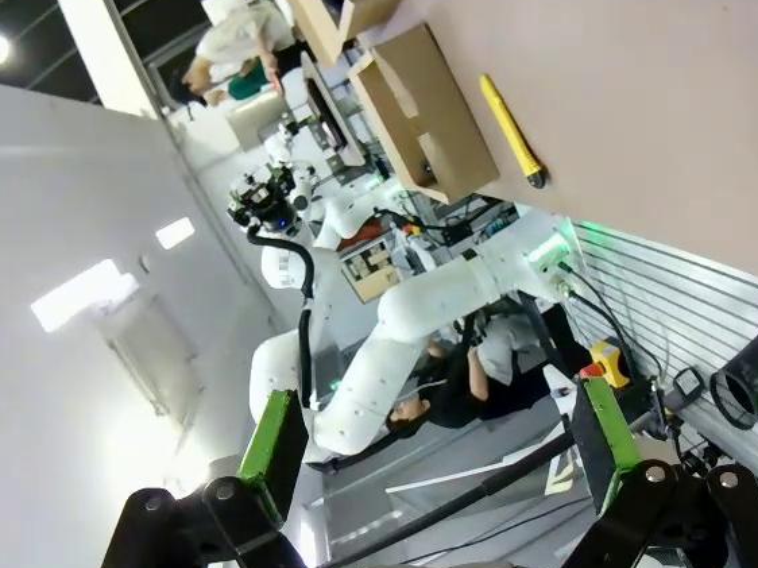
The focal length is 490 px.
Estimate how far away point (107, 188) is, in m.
3.44
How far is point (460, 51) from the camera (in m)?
0.56
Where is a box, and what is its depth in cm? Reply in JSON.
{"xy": [416, 107], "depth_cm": 62.4}
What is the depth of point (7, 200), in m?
2.07
